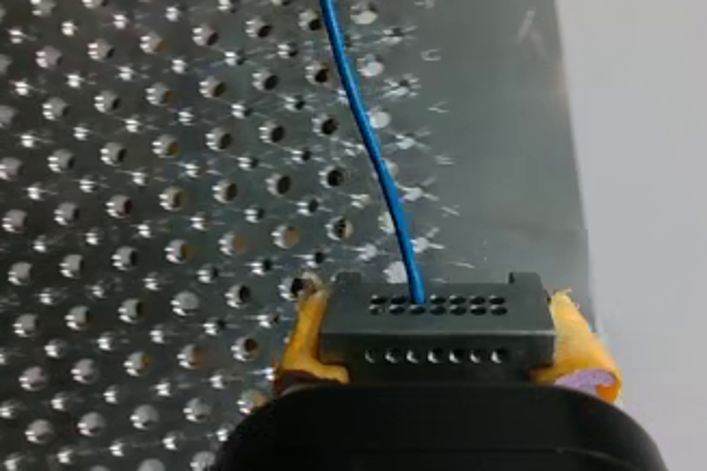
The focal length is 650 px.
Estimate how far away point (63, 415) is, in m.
0.246
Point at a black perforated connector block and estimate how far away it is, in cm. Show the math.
Pixel: (476, 335)
Edges: (322, 328), (552, 326)
Size in pixels = sqrt((552 - 322)^2 + (328 - 326)^2) = 230 px
Real size: about 4.3 cm
Depth = focal length * real size / size in pixels = 650 * 4.3 / 230 = 12.2 cm
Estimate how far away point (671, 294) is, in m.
0.250
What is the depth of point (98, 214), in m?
0.248
